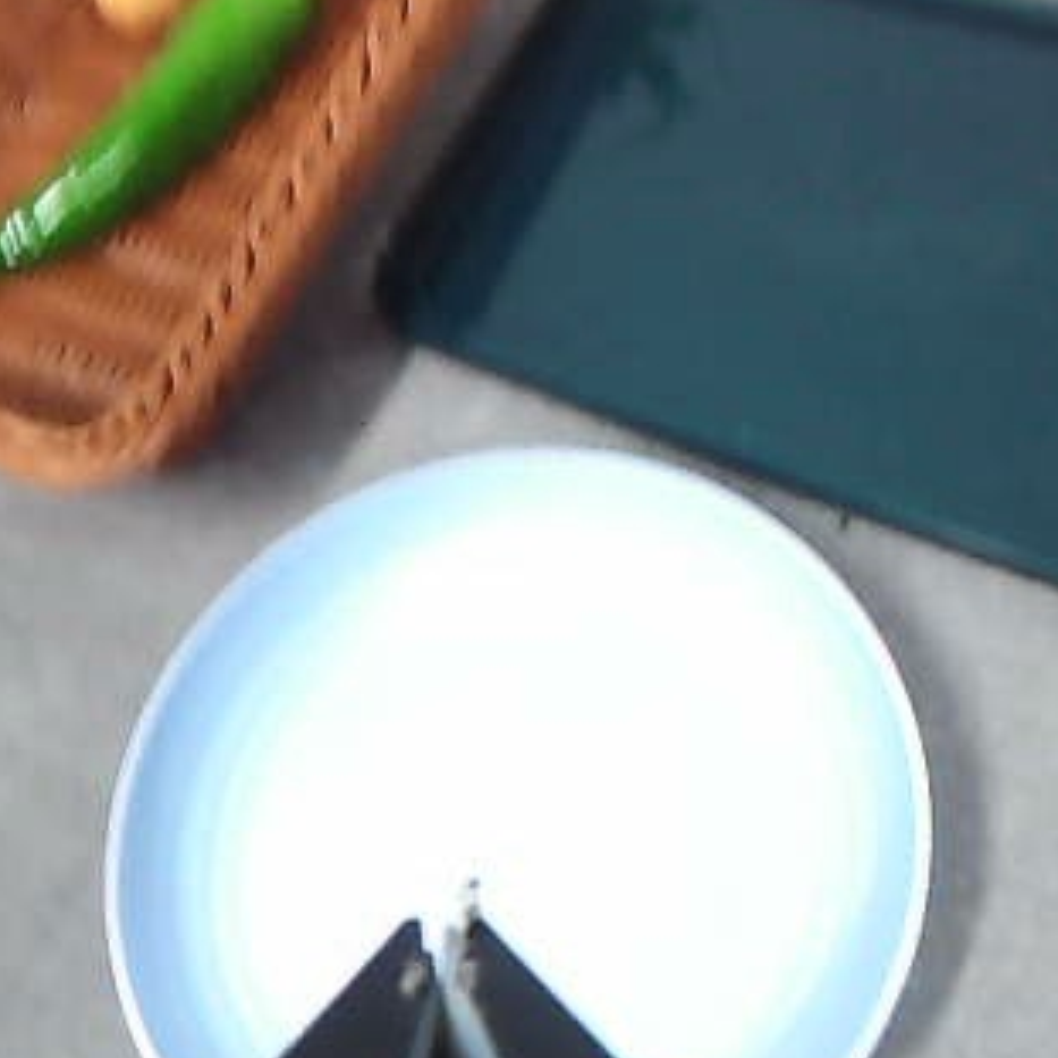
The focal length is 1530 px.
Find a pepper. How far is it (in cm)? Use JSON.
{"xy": [222, 56], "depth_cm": 46.8}
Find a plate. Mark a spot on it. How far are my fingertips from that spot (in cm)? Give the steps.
Where the fingertips would meet: pixel (440, 958), depth ≈ 13.4 cm
Plate: pixel (563, 682), depth ≈ 39.4 cm
Ahead = object depth − fingertip depth = 39.4 − 13.4 = 26.0 cm
Right of the fingertips ≈ 3.1 cm
Down from the fingertips ≈ -2.1 cm
Distance = √(ahead² + right² + down²) = √(26.0² + 3.1² + (-2.1)²) = 26.3 cm
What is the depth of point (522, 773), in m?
0.388
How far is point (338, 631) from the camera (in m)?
0.419
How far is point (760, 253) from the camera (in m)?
0.421
